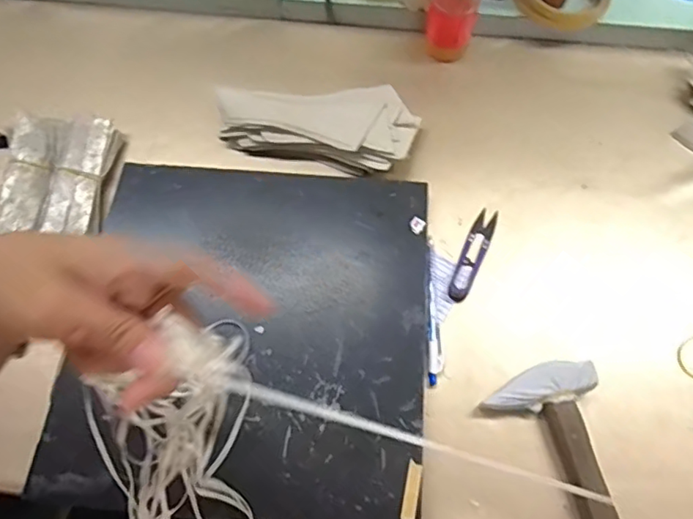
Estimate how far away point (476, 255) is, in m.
0.543
